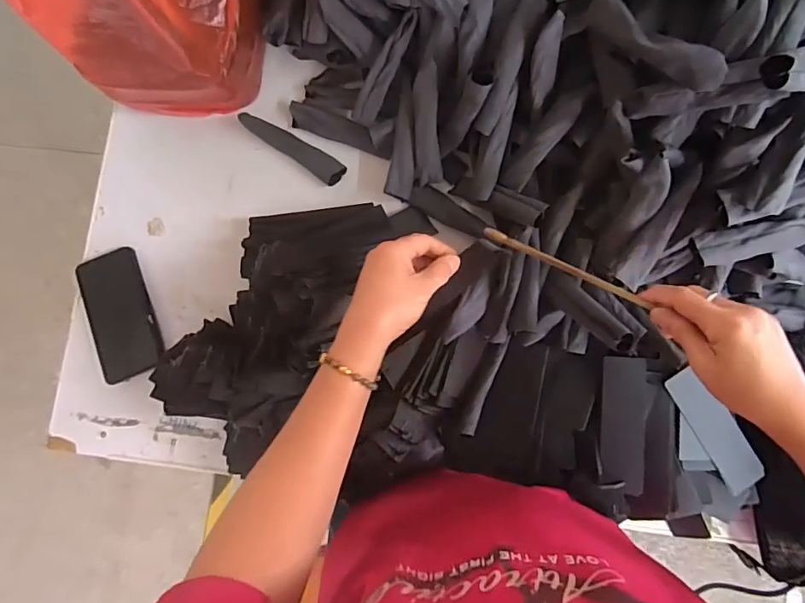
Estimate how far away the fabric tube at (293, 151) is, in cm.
62.9
